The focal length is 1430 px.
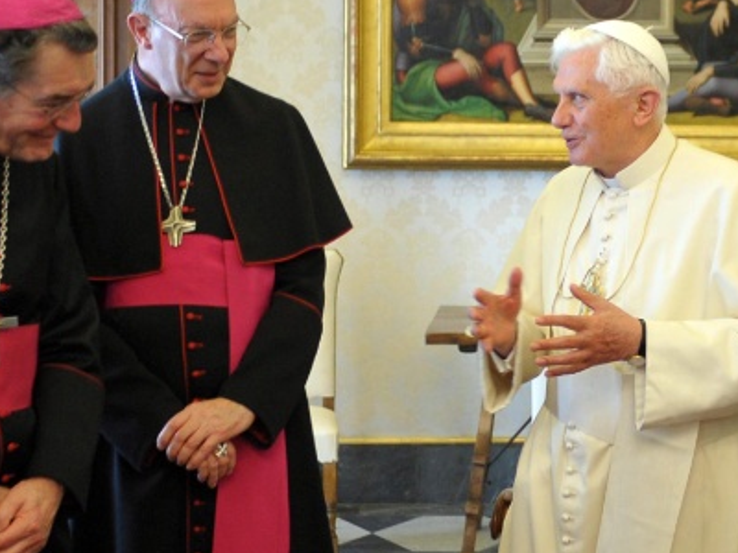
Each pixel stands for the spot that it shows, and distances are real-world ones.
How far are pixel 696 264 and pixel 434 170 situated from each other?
296cm

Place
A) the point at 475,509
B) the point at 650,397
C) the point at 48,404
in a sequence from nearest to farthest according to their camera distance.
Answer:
the point at 48,404
the point at 650,397
the point at 475,509

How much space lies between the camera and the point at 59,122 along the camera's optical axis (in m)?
2.40

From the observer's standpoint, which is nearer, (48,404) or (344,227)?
(48,404)

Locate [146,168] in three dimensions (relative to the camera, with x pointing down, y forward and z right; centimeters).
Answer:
(-23, 306, -48)

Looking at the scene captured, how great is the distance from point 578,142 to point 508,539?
942mm

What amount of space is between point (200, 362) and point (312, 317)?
0.88 ft

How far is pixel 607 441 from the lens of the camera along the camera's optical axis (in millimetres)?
3215

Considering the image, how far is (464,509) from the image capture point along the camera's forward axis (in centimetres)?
615

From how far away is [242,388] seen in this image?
2925 millimetres

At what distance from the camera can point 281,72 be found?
236 inches

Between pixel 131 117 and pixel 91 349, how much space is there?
2.27ft

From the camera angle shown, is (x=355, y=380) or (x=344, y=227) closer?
(x=344, y=227)

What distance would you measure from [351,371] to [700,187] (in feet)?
10.2

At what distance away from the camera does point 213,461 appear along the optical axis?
9.40 feet

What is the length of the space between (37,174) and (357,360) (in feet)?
11.9

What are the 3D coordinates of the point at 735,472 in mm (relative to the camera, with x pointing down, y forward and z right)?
(424, 3146, 790)

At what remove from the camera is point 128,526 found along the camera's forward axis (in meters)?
2.94

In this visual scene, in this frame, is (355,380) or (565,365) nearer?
(565,365)

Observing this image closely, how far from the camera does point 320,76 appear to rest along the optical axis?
6007 millimetres

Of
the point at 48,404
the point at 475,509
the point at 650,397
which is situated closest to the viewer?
the point at 48,404

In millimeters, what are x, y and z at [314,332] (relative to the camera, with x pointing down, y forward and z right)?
(121, 3076, -117)

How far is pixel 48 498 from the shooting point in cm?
241
